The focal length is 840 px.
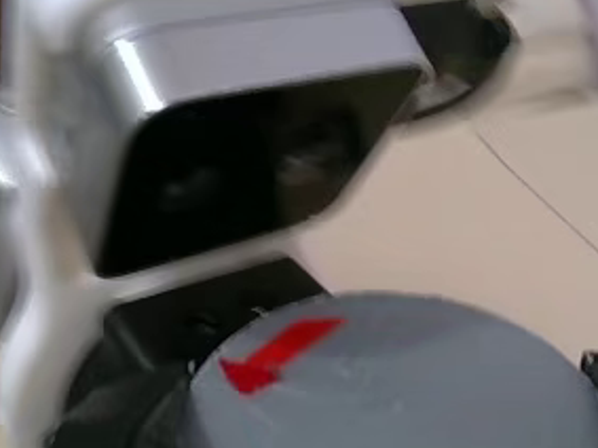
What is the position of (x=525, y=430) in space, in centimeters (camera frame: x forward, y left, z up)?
(8.6, -2.4, -2.2)

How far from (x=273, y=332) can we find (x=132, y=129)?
0.103 feet

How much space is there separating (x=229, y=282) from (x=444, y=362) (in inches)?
2.18

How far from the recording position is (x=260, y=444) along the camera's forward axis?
8.5 cm

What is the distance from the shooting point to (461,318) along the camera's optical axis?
108 millimetres

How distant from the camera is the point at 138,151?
96 millimetres

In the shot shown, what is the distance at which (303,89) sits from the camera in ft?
0.321

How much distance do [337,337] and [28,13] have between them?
5.2cm

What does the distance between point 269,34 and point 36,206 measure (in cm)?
4.7

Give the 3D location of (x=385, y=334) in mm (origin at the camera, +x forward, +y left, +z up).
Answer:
(104, -11, -14)

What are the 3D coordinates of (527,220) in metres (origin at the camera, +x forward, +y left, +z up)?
(0.488, -0.133, 0.002)

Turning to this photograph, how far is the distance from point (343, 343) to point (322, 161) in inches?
1.02

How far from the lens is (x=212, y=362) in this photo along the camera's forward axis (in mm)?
100

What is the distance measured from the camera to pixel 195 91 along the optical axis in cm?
9.2

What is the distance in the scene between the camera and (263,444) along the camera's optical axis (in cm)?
8.5

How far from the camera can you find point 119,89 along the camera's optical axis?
92 millimetres

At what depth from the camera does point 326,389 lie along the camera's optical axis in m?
0.092
